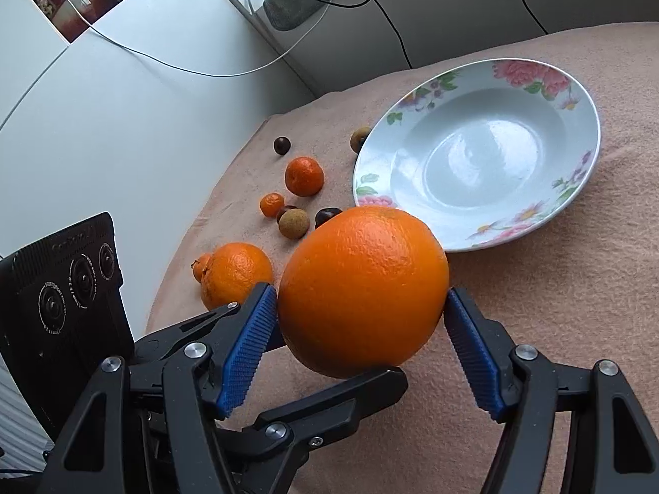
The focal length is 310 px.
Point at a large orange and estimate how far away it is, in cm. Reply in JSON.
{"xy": [363, 291], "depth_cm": 9.5}
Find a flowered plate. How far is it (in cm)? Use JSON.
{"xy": [581, 131], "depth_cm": 14.1}
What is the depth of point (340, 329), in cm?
9.5
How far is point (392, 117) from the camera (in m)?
0.256
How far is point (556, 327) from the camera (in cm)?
11.6
